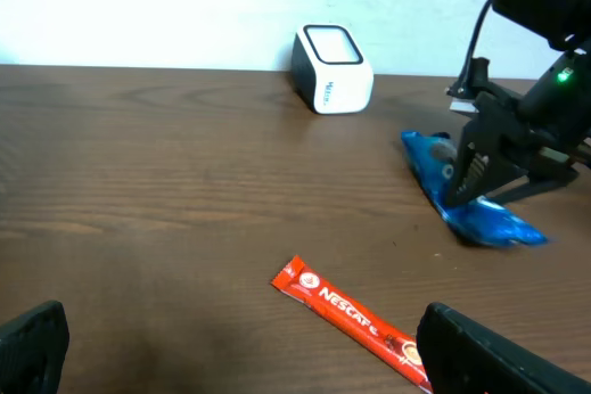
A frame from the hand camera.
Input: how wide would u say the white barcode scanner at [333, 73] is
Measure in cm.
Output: Approximately 11.4 centimeters.
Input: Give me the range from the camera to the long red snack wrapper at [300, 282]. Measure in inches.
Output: Approximately 11.1 inches.
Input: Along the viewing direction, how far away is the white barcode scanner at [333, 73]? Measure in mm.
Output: Approximately 481 millimeters.
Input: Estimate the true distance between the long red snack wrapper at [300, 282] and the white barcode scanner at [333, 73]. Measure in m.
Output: Approximately 0.309 meters.
